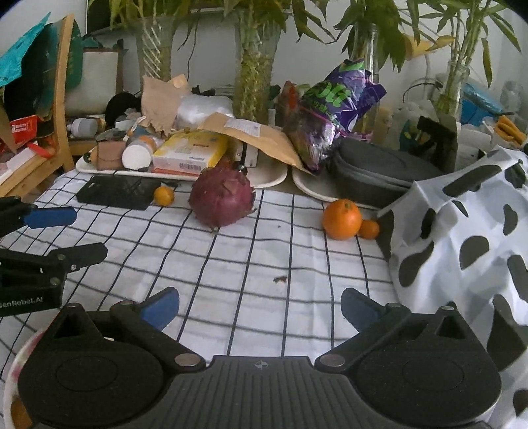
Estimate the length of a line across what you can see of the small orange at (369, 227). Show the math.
Real size ≈ 2.8 cm
Edge pixels: (365, 239), (373, 220)
Size in the image = √((373 - 365)² + (239 - 220)²) = 21 px
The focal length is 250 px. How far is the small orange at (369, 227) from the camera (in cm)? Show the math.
Distance from the camera = focal length · real size / size in the image = 250 · 2.8 / 21 = 33.3 cm
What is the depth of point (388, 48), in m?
0.349
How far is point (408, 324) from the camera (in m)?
0.073
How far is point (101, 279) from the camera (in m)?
0.235
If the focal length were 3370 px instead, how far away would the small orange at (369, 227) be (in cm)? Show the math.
Distance from the camera = focal length · real size / size in the image = 3370 · 2.8 / 21 = 449.3 cm
